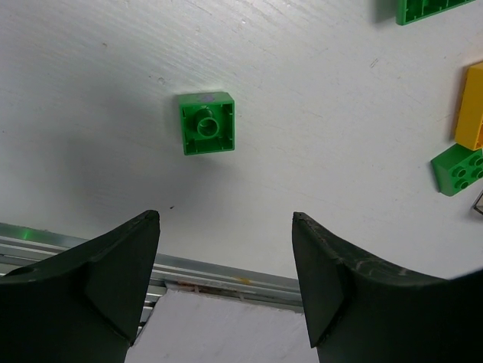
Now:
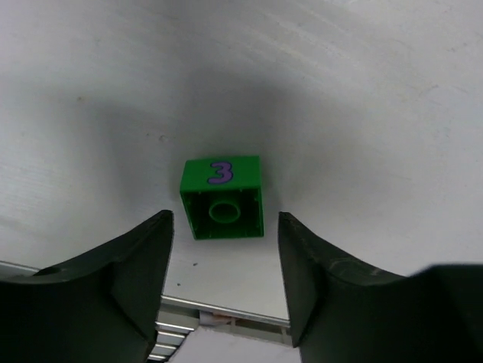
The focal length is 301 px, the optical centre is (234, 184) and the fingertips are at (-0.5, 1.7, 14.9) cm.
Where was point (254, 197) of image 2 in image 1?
[229, 113]
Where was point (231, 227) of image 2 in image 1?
[212, 142]
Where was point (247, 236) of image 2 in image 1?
[223, 149]
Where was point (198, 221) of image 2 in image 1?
[187, 139]
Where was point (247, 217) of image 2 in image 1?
[223, 132]
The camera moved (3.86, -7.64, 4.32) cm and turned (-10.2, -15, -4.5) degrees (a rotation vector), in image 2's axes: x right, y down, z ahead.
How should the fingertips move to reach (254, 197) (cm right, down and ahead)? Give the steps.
In image 1: (229, 113)
Lens distortion: small
Corrected for the turn = (229, 113) rotated by (10.2, 15, 4.5) degrees = (320, 53)
Parallax in y = 53 - 197 = -144 px
Pixels from centre = 53 - 184 = -131 px
Depth = (focal length * move down - pixels from centre * move ahead) / parallax = (301 * (-7.64) - (-131) * 4.32) / (-144) = (-2299.64 - (-565.92)) / (-144) = -1733.72 / (-144) = 12.0 cm
Right of the camera = (x - centre x) * depth / focal length = (254 - 234) * 12.0 / 301 = 0.8 cm
Down from the camera = (y - centre y) * depth / focal length = (197 - 184) * 12.0 / 301 = 0.5 cm
Offset = (right, down, depth) - fingertips = (0.8, 0.5, 12.0) - (-0.5, 1.7, 14.9) = (1.3, -1.2, -2.9) cm
Between the fingers? no
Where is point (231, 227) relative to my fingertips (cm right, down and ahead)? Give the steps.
In image 1: (212, 142)
Lens distortion: small
Corrected for the turn = (212, 142) rotated by (10.2, 15, 4.5) degrees = (298, 85)
Parallax in y = 85 - 227 = -142 px
Pixels from centre = 85 - 184 = -99 px
Depth = (focal length * move down - pixels from centre * move ahead) / parallax = (301 * (-7.64) - (-99) * 4.32) / (-142) = (-2299.64 - (-427.68)) / (-142) = -1871.96 / (-142) = 13.2 cm
Right of the camera = (x - centre x) * depth / focal length = (231 - 234) * 13.2 / 301 = -0.1 cm
Down from the camera = (y - centre y) * depth / focal length = (227 - 184) * 13.2 / 301 = 1.9 cm
Offset = (right, down, depth) - fingertips = (-0.1, 1.9, 13.2) - (-0.5, 1.7, 14.9) = (0.4, 0.2, -1.7) cm
Between the fingers? maybe
